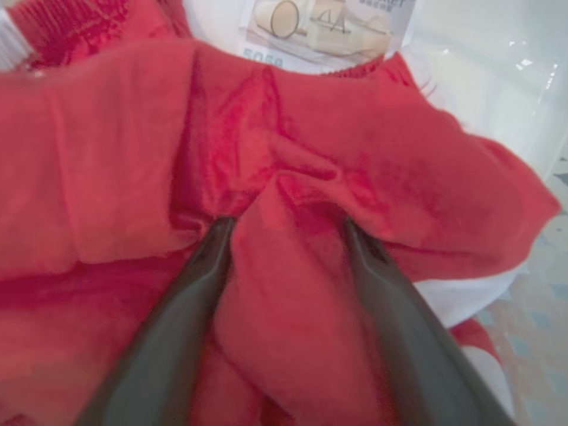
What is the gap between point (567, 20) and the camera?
0.099 meters

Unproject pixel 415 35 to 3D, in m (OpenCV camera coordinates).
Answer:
(0.057, -0.077, 0.118)

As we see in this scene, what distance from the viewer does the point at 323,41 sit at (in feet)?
0.403

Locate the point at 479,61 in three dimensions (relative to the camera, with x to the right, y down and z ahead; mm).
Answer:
(85, -66, 117)

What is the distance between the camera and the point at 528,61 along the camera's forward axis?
0.110m

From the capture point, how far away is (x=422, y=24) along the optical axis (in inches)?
4.58

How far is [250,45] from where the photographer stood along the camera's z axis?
12.6cm

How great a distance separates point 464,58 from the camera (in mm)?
118

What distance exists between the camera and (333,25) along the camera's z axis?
4.71 inches

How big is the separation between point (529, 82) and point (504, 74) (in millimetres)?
11

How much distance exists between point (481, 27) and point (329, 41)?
6.5 cm

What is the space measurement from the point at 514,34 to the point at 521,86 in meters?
0.022

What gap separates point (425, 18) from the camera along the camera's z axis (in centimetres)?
11.5

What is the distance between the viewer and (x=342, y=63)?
0.411ft

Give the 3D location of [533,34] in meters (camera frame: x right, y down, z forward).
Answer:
(0.103, -0.074, 0.107)
